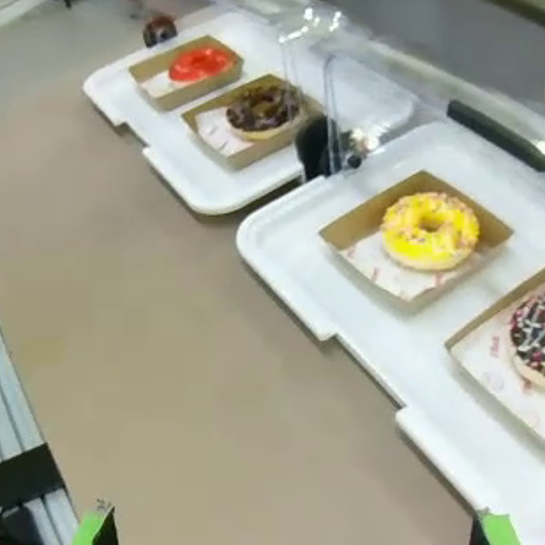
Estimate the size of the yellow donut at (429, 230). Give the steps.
True size ≈ 9.2 cm
Edges: (383, 231), (478, 231)
Size in pixels = 478 − 383 = 95 px
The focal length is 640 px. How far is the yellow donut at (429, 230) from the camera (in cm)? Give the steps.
Distance from the camera = focal length × true size ÷ size in pixels = 640 × 9.2 ÷ 95 = 62.0 cm
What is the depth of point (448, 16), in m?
2.657
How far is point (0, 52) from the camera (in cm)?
336.1
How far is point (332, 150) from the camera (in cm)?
63.2
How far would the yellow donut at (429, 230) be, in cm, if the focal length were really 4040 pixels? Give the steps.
Distance from the camera = focal length × true size ÷ size in pixels = 4040 × 9.2 ÷ 95 = 391.2 cm
